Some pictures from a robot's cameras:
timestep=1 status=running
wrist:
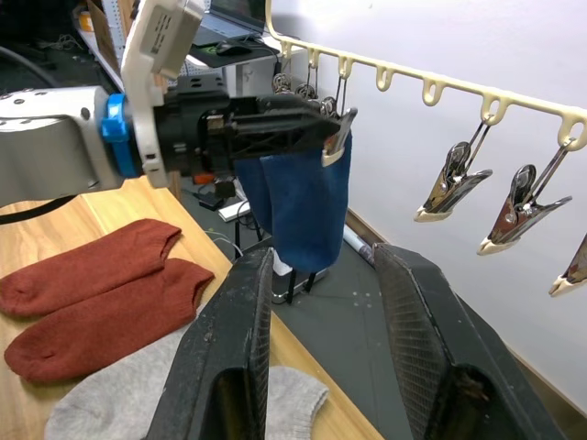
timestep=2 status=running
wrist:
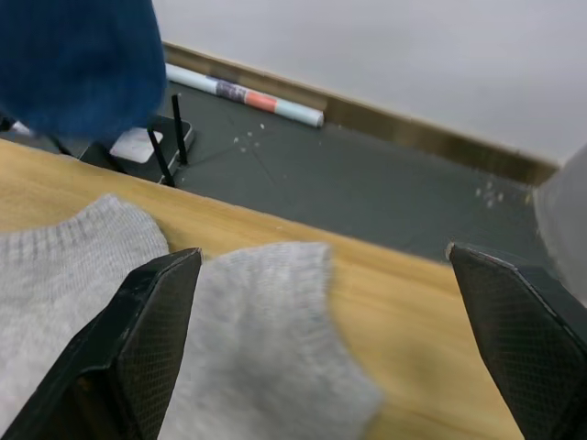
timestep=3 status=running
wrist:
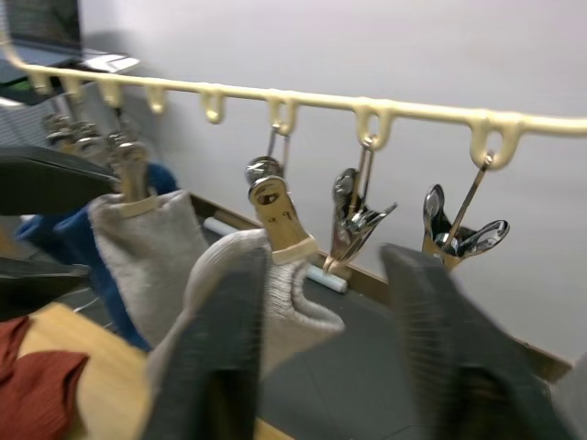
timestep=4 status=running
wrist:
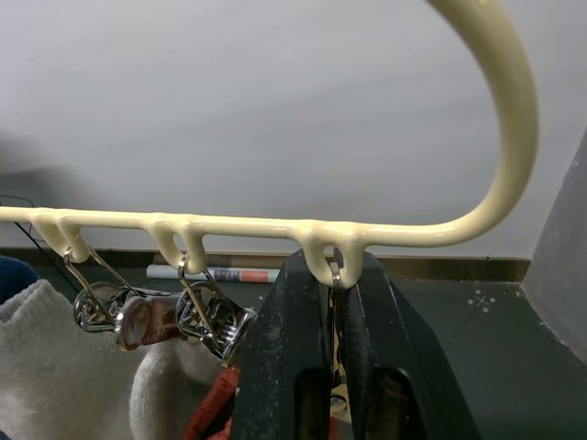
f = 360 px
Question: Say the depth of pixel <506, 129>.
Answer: Approximately 6.2 centimeters.

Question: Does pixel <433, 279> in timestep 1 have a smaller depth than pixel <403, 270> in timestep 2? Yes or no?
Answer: Yes.

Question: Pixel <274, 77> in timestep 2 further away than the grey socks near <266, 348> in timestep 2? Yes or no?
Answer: Yes.

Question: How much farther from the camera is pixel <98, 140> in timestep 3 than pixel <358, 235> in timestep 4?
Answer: 14.9 centimeters.

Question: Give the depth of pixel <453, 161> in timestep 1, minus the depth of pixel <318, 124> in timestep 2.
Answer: -85.3 centimeters.

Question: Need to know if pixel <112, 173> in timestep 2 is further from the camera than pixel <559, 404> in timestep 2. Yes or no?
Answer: Yes.

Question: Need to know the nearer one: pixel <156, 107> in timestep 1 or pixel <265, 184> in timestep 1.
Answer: Pixel <156, 107> in timestep 1.

